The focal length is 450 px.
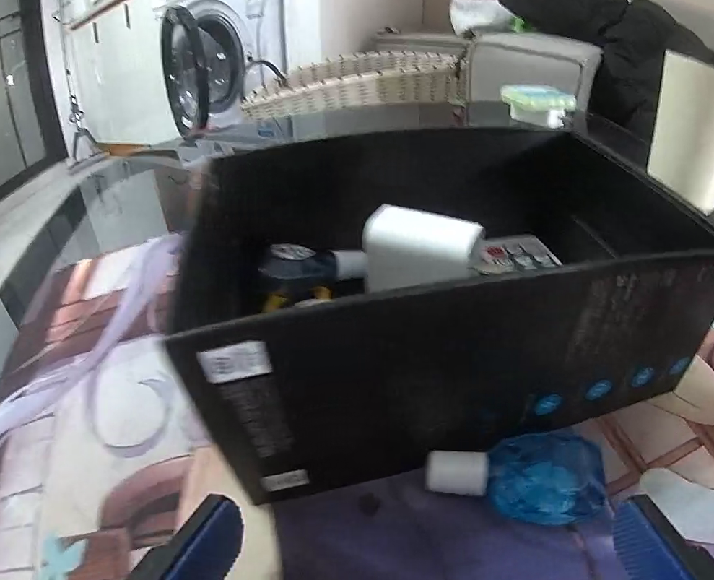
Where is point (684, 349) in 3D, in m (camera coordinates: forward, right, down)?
(0.133, 0.122, 0.018)

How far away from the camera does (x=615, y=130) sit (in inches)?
18.95

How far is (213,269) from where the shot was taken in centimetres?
14.4

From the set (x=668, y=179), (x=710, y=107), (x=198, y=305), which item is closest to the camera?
(x=198, y=305)

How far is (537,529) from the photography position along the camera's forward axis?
0.374ft

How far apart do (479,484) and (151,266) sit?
22.9 cm

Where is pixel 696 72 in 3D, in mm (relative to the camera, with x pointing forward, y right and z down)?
(226, 232, -176)

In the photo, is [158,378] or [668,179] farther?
[668,179]

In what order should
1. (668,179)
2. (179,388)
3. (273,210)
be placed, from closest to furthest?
(179,388), (273,210), (668,179)

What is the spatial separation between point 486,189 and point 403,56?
1000 mm

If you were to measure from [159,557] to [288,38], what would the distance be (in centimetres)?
129.0

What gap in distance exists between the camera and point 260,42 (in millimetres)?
1112

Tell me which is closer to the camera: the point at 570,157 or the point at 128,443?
the point at 128,443

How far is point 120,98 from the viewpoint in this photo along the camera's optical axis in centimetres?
190.6

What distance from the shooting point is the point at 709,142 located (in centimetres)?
24.7

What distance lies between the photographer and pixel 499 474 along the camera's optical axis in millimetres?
118

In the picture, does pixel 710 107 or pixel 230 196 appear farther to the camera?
pixel 710 107

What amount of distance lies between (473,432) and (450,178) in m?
0.125

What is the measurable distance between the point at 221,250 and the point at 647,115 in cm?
71.2

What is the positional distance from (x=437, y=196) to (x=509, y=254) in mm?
49

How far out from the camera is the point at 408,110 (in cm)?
51.5

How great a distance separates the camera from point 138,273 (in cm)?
25.5

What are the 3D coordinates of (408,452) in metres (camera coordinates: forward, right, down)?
(0.130, 0.015, 0.050)
